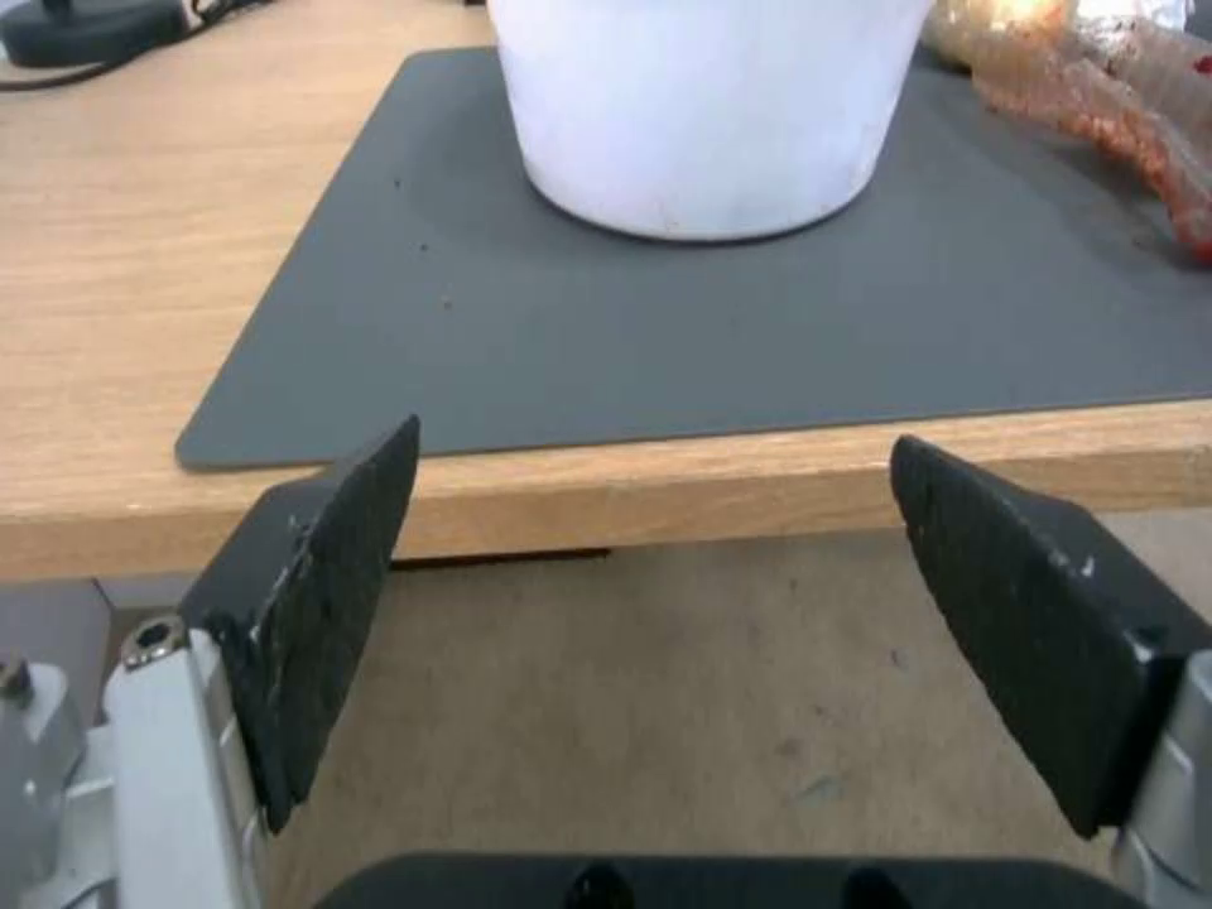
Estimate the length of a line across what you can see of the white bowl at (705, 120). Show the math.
Physical size ≈ 16.8 cm
Endpoints: (514, 120), (889, 120)
Size in pixels = 889 − 514 = 375 px
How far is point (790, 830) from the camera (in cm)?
85.6
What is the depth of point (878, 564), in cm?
112.5
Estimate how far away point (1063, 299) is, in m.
0.238
